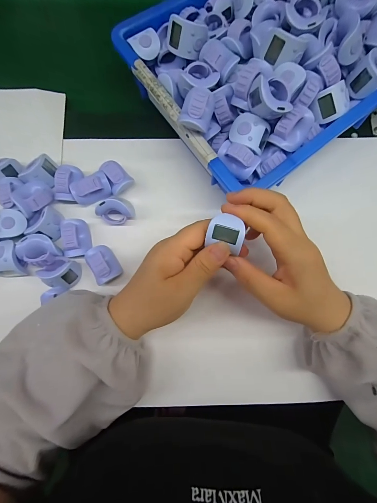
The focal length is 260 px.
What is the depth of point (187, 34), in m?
0.257
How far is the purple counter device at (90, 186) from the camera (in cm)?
29.1
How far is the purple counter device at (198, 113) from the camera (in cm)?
24.0
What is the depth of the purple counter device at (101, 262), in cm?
27.8
